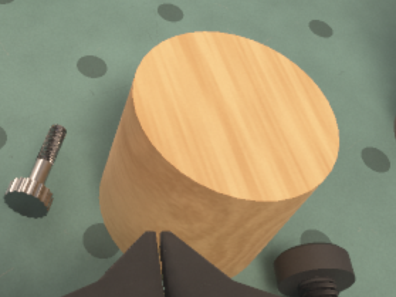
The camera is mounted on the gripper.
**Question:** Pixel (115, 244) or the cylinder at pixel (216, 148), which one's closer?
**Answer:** the cylinder at pixel (216, 148)

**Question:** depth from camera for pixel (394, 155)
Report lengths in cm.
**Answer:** around 24.2 cm

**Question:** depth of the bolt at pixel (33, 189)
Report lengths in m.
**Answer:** around 0.165 m

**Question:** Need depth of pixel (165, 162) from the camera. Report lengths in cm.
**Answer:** around 14.0 cm

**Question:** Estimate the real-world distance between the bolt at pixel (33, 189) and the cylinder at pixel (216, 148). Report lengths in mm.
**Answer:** around 58 mm

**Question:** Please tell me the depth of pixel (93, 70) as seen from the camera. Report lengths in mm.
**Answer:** around 219 mm

